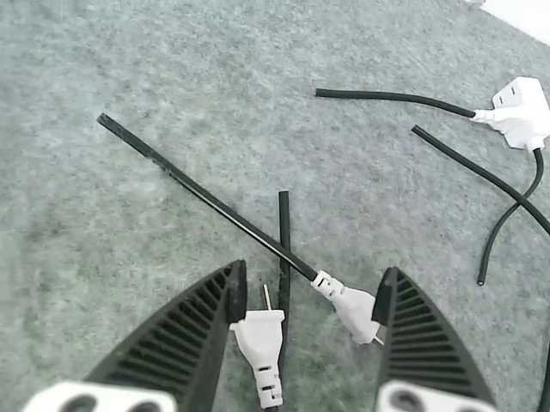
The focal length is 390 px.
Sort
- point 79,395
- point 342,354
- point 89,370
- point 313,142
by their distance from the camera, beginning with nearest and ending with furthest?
point 79,395 → point 89,370 → point 342,354 → point 313,142

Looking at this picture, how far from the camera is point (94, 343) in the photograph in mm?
155

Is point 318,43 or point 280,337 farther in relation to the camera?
point 318,43

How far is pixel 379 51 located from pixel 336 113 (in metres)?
0.078

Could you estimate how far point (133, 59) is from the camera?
0.709 feet

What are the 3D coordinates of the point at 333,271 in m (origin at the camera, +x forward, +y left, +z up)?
(0.200, -0.026, -0.034)

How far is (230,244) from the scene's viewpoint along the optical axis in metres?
0.189

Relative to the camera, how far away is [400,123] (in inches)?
10.40

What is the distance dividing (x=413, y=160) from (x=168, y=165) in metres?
0.155

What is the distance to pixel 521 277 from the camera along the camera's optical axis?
0.784 ft

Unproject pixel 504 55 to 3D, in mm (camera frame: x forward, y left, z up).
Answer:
(341, -194, 133)

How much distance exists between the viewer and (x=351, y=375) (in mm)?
181

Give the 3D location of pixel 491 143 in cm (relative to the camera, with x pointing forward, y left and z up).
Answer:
(28.5, -15.3, 4.6)

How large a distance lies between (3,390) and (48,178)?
8.8 centimetres

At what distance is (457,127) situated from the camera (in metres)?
0.281

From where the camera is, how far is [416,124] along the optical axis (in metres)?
0.269

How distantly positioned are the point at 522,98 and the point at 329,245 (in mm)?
203

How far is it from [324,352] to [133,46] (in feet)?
0.633

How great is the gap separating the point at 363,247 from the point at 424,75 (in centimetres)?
16.1

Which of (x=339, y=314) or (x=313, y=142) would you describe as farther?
(x=313, y=142)

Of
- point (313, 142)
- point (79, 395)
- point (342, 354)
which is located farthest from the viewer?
point (313, 142)

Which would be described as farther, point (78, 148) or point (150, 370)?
point (78, 148)

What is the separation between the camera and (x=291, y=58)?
0.256 metres
